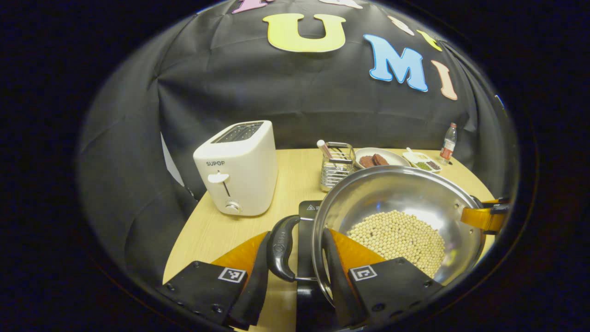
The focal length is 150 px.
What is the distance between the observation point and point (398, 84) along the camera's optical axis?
1.420 feet

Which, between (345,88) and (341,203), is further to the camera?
(345,88)

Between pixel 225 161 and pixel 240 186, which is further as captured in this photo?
pixel 240 186

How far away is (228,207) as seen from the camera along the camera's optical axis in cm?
27.5

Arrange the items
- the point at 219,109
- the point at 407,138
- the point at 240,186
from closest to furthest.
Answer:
the point at 240,186 < the point at 219,109 < the point at 407,138

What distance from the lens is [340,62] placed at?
409 millimetres

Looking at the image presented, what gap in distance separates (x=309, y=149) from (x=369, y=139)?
0.28 metres

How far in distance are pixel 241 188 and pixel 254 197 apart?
0.04 meters

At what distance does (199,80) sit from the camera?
1.306 ft

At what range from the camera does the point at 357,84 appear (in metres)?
0.46

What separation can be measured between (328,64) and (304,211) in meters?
0.57

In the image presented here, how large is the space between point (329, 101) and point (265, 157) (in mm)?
383

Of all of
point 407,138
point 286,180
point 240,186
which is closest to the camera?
point 240,186

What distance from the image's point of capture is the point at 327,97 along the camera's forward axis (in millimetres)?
495

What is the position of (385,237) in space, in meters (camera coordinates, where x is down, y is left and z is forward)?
(0.121, -0.138, 0.172)

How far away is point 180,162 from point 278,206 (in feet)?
2.00

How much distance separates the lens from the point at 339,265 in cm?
7.4

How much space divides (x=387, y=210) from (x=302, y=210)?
16.0 cm

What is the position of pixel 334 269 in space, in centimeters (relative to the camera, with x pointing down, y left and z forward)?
(7.4, -2.5, 7.2)

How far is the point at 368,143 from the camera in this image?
603 millimetres

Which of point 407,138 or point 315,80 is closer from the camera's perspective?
point 315,80

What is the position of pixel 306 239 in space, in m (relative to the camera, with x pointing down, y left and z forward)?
(0.128, -0.018, 0.209)

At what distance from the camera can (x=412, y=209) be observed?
0.672 ft
